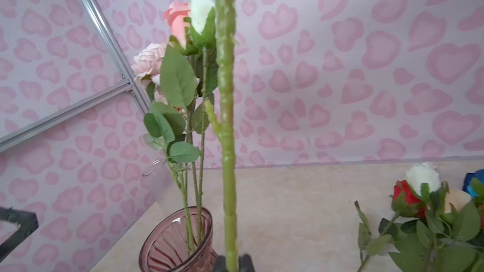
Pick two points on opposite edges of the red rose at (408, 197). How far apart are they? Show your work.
Actual size ≈ 4.7 cm
Opposite edges: (407, 216), (410, 187)
Size in pixels = √((410 - 407)² + (216 - 187)²) = 29 px
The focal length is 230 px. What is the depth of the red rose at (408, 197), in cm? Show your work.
Distance from the camera = focal length × actual size / size in pixels = 230 × 4.7 / 29 = 37.3 cm
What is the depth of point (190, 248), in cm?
31.1
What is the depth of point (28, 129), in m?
0.618
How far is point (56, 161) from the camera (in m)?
0.689
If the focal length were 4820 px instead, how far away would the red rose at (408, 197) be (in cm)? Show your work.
Distance from the camera = focal length × actual size / size in pixels = 4820 × 4.7 / 29 = 781.2 cm
